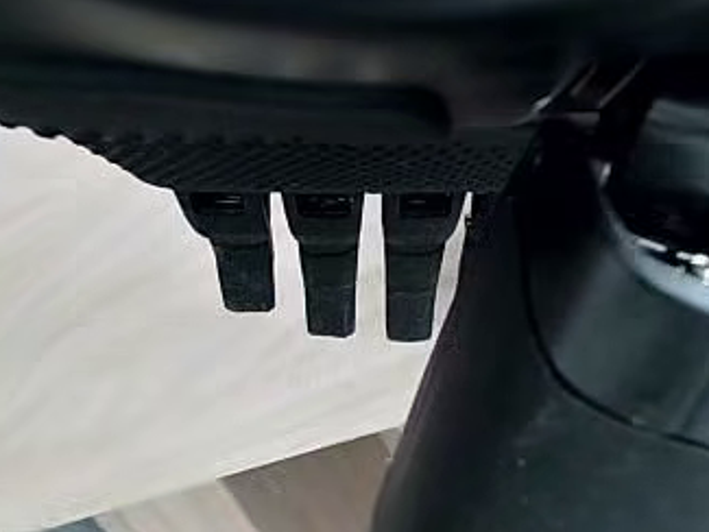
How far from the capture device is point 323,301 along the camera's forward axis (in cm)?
17.6

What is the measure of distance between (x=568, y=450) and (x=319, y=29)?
0.038 meters

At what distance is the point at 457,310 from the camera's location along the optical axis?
6.2 centimetres

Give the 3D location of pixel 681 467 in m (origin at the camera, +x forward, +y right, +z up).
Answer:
(0.051, 0.026, -0.016)

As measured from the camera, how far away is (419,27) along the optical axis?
0.159 ft

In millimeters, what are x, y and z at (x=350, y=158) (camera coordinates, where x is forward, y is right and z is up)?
(86, 0, 14)

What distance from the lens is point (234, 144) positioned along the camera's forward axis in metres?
0.086

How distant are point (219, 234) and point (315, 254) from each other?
21 mm

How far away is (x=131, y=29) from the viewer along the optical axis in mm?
50

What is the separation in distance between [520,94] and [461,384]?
0.026 metres

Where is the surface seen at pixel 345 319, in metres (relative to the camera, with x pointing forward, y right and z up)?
(0.185, -0.002, -0.015)

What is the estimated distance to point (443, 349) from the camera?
0.209ft

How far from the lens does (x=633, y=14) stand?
0.047 m

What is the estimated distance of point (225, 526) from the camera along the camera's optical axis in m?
0.687

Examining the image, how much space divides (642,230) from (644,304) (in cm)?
1.1

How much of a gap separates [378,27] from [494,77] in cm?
1.1

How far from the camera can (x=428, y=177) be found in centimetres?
9.6

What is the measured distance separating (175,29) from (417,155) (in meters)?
0.044
